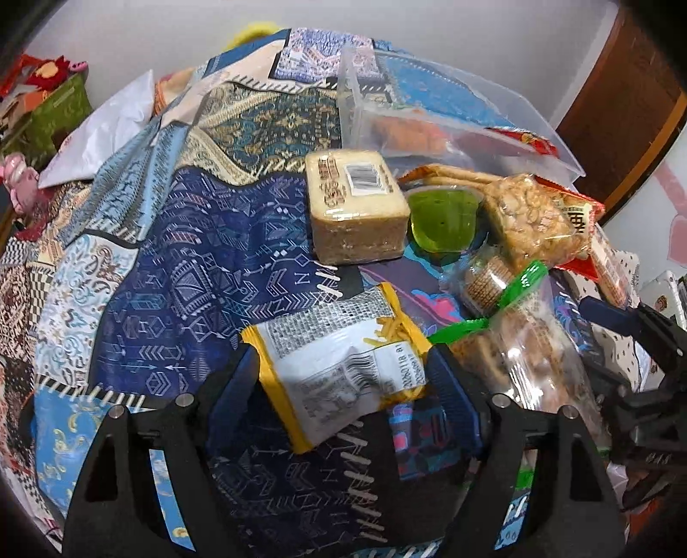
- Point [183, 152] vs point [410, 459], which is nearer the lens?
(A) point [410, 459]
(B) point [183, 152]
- (A) point [410, 459]
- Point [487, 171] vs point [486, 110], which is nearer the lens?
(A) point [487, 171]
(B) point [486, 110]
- (A) point [487, 171]
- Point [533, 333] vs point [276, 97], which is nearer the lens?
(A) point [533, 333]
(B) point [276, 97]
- (A) point [533, 333]
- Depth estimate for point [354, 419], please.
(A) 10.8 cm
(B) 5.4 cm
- (A) 10.8 cm
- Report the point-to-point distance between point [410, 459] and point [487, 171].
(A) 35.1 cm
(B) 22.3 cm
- (B) 22.3 cm
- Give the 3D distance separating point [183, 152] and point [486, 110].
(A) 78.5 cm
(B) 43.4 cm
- (B) 43.4 cm
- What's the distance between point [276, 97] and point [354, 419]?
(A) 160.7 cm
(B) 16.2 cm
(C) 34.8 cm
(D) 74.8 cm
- (C) 34.8 cm
